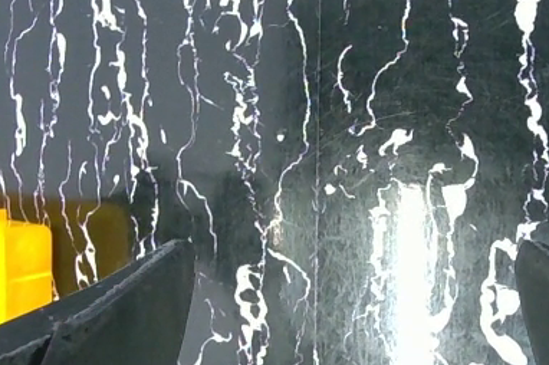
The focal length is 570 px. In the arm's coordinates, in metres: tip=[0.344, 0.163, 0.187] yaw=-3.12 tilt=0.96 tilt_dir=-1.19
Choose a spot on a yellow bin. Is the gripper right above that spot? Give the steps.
Yellow bin: pixel (15, 246)
Going straight down, the gripper lands at: (504, 217)
Error right in the image ≈ -0.368 m
Error up in the image ≈ -0.027 m
Image right, in the arm's axes = (cos(yaw), sin(yaw)) = (cos(-3.12), sin(-3.12)) = (-1.000, -0.022)
Image up, in the arm's axes = (-sin(yaw), cos(yaw)) = (0.022, -1.000)
Move = error right * image right + error up * image up = -0.368 * (-1.000, -0.022) + (-0.027) * (0.022, -1.000) = (0.367, 0.035) m
Target = tip + move = (0.344, 0.163) + (0.367, 0.035) = (0.711, 0.198) m
Distance to move = sqrt(0.367^2 + 0.035^2) = 0.369 m
Lined up (within 0.02 m)? 0.369 >= 0.02, so no
